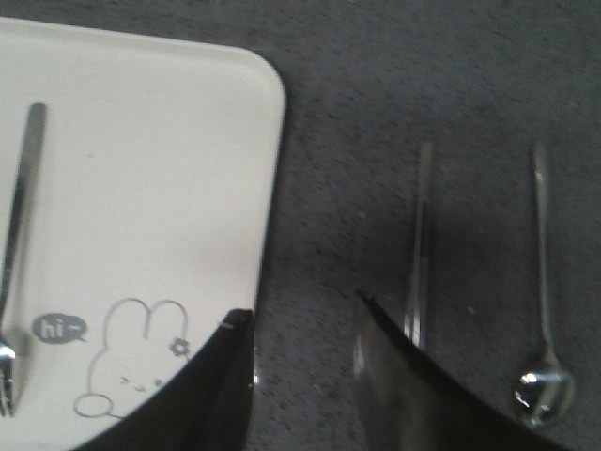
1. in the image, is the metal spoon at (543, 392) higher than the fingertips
No.
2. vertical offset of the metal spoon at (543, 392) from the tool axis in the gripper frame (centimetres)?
Move 13.4 centimetres down.
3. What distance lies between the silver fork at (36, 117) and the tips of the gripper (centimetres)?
Something like 25.2 centimetres.
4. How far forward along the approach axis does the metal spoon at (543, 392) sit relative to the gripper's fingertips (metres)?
Something like 0.136 metres.
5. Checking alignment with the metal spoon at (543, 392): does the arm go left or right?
Confirmed: right.
